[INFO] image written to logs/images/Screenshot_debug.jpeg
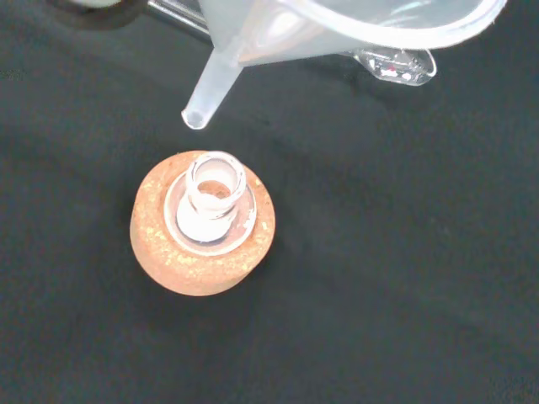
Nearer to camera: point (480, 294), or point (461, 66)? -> point (480, 294)
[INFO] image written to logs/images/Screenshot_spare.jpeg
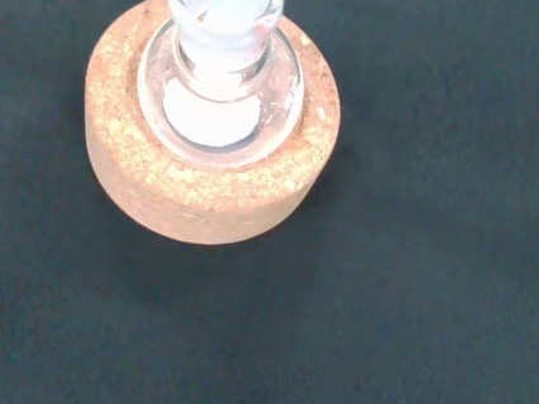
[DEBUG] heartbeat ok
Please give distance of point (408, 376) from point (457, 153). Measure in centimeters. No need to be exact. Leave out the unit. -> 9
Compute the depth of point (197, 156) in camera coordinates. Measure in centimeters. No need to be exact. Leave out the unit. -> 23
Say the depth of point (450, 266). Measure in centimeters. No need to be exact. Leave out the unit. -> 27
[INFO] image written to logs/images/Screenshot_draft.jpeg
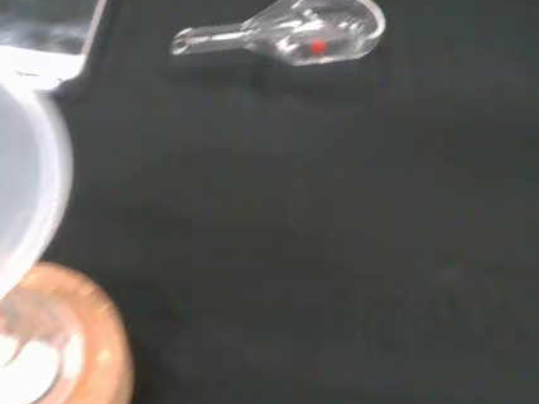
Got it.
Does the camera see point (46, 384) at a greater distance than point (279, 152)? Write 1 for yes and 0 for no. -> 0
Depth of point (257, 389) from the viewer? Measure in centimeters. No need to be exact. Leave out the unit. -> 31
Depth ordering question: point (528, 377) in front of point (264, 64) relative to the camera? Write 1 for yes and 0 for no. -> 1
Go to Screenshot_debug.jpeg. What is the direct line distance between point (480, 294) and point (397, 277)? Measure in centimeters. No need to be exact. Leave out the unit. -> 7
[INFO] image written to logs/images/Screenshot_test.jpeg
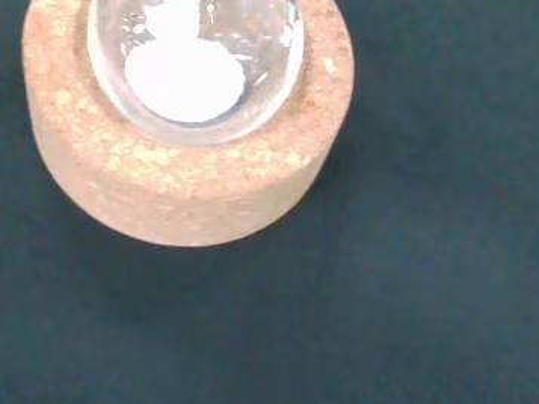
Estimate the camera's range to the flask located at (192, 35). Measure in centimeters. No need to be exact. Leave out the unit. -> 21
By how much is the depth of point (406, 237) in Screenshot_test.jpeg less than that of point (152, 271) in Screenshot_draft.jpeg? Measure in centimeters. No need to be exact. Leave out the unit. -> 9
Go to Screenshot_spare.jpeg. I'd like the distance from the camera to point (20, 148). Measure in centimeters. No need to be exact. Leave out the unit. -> 25
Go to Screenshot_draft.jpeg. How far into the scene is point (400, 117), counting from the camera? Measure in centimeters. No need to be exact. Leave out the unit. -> 38
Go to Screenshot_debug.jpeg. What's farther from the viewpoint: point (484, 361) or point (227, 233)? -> point (484, 361)
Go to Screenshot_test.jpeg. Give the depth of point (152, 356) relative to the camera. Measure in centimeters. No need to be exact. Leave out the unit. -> 22
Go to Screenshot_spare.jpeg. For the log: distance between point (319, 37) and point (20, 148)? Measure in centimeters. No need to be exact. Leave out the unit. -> 12
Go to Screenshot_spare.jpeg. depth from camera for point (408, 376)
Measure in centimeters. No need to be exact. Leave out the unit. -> 25
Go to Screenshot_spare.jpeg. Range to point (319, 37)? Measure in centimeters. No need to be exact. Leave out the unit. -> 29
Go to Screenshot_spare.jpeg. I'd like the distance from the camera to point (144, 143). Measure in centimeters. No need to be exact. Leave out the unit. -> 23
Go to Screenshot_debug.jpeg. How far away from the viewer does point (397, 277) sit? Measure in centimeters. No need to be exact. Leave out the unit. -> 35
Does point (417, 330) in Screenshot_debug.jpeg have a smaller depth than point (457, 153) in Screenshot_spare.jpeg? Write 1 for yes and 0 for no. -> 0
